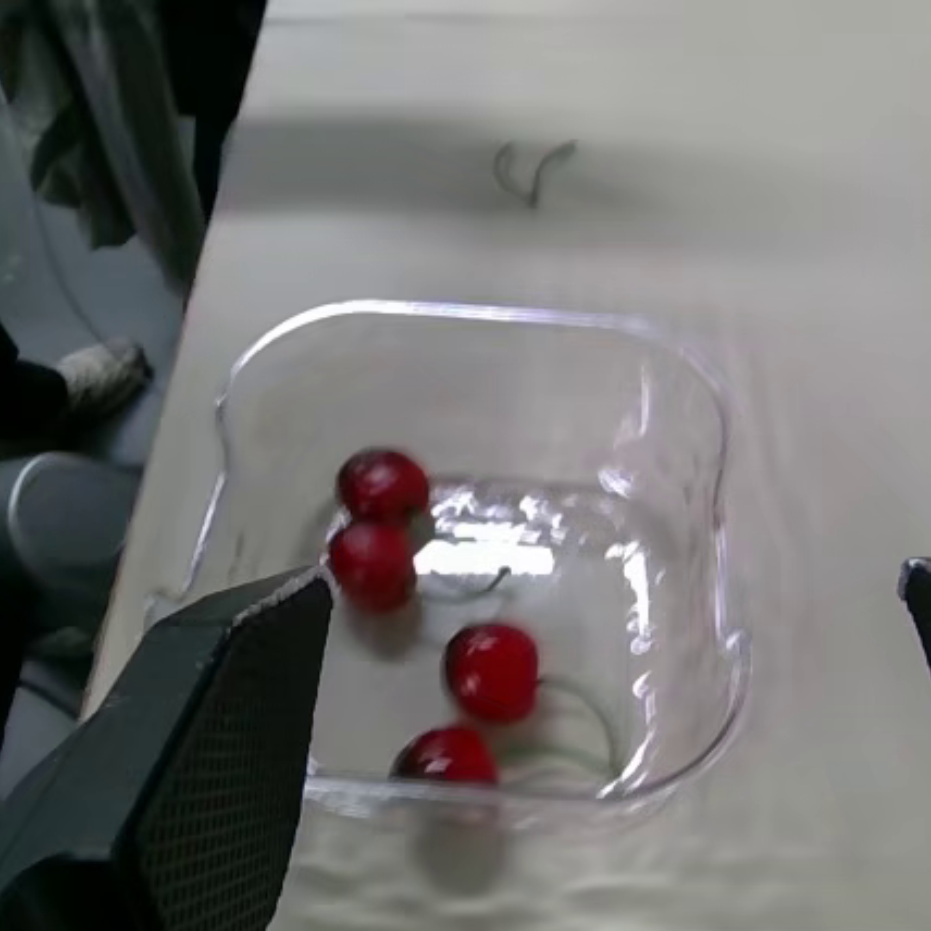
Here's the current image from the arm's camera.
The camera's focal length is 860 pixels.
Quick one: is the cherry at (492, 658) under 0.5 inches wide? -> No.
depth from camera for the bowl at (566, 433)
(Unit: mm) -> ~332 millimetres.
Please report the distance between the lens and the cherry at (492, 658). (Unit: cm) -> ~25.8 centimetres.
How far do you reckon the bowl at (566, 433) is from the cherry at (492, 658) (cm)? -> ~10.8 centimetres.
